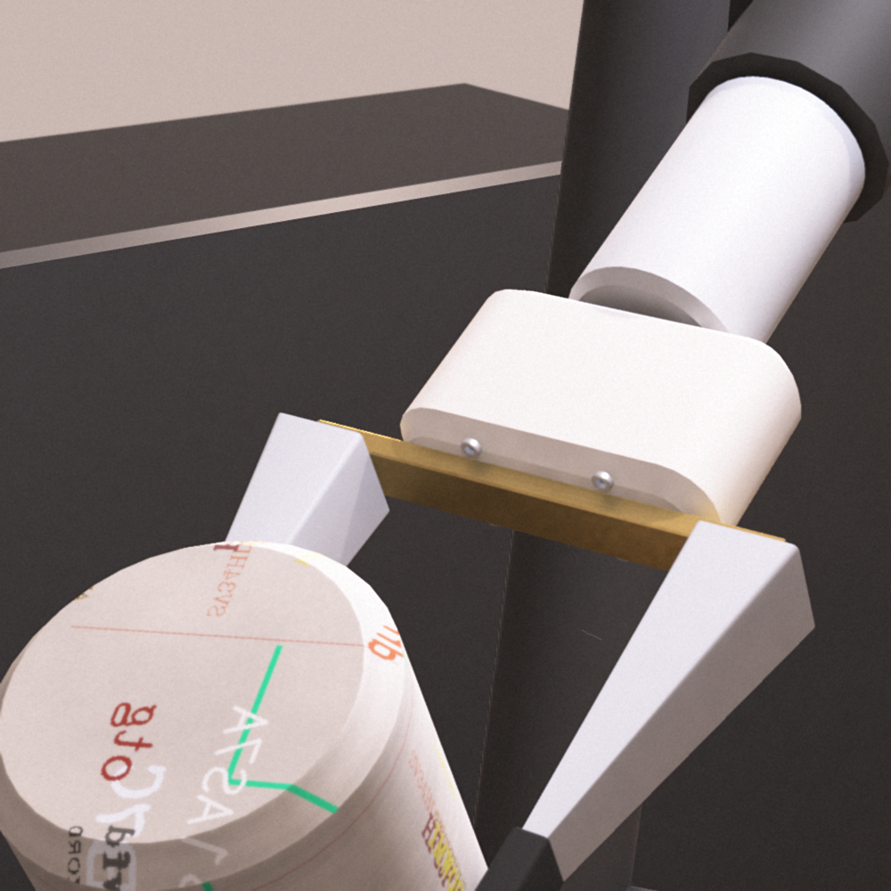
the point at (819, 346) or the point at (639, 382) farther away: the point at (819, 346)
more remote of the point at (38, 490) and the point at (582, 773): the point at (38, 490)
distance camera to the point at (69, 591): 113 centimeters
